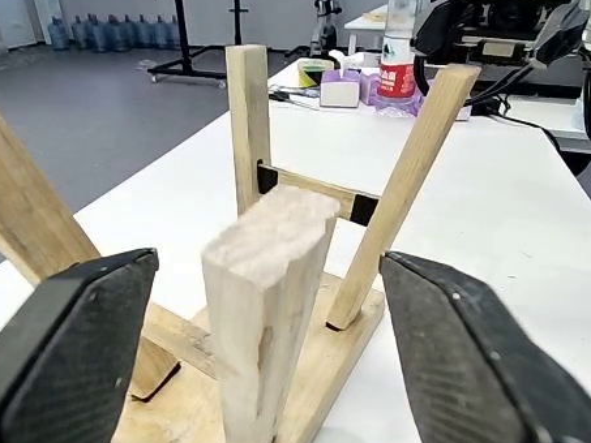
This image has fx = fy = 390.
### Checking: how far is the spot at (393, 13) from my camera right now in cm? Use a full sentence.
From where the picture was taken, the spot at (393, 13) is about 80 cm away.

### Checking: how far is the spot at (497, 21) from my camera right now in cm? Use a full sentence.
From where the picture was taken, the spot at (497, 21) is about 29 cm away.

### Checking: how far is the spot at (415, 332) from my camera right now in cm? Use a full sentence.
From where the picture was taken, the spot at (415, 332) is about 8 cm away.

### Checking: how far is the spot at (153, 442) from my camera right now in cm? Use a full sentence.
From where the picture was taken, the spot at (153, 442) is about 23 cm away.

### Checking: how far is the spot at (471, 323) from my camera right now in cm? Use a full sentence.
From where the picture was taken, the spot at (471, 323) is about 6 cm away.

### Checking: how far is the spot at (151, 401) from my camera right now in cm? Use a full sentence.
From where the picture was taken, the spot at (151, 401) is about 26 cm away.

